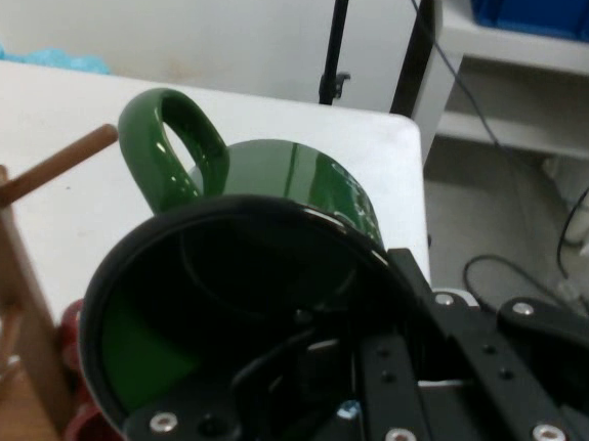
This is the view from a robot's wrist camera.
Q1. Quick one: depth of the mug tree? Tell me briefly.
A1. Estimated at 301 millimetres.

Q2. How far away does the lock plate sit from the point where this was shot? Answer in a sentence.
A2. This photo doesn't show any lock plate.

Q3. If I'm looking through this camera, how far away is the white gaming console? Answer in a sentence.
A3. I can't see the white gaming console here.

